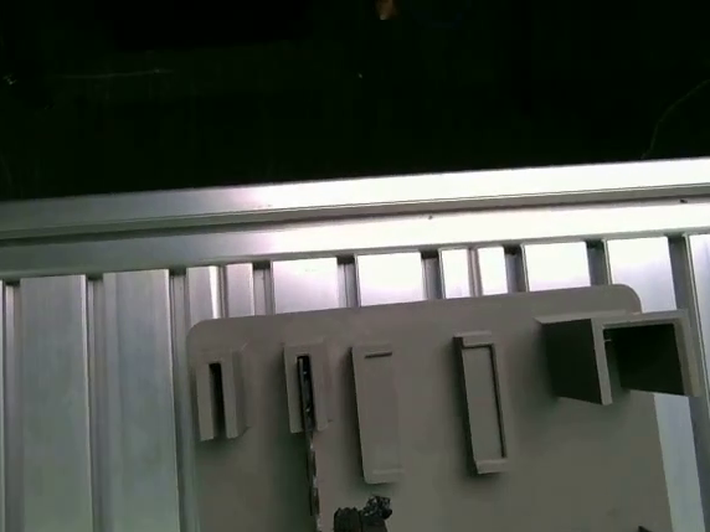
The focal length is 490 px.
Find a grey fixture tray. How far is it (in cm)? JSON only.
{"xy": [495, 414], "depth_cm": 21.0}
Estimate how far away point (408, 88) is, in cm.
97.6
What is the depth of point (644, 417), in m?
0.22
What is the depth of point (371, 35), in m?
0.98
